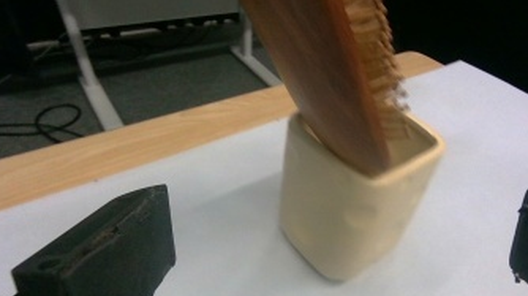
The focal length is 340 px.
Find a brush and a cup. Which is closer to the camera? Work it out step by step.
Brush: at (334, 68), depth ≈ 13.4 cm
Cup: at (353, 206), depth ≈ 20.0 cm
Depths: 13.4 < 20.0
Answer: brush
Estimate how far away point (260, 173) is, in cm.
34.0
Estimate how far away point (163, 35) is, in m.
1.852
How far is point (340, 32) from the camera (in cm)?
12.0
